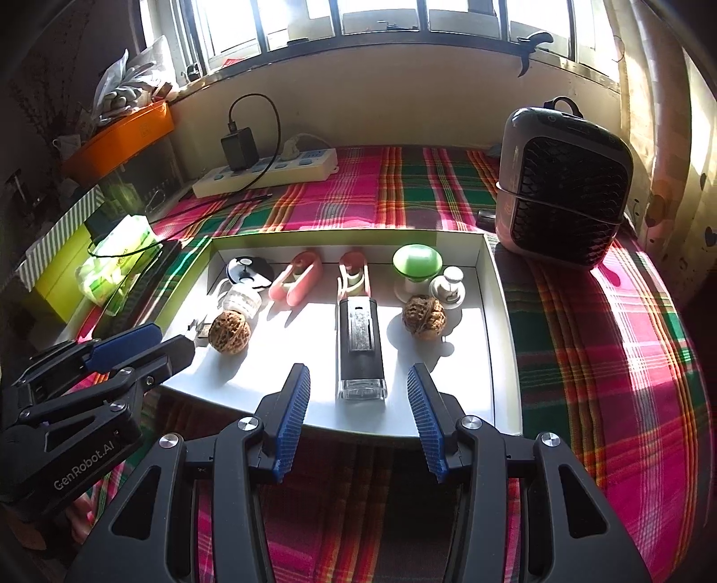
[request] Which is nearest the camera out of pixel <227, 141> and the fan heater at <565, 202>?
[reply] fan heater at <565, 202>
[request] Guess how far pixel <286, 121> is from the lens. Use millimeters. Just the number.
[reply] 421
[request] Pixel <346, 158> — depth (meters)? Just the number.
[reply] 0.414
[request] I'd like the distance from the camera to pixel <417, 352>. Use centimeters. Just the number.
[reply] 17.3
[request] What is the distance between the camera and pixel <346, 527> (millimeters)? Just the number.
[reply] 109
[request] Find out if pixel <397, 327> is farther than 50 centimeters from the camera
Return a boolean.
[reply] false
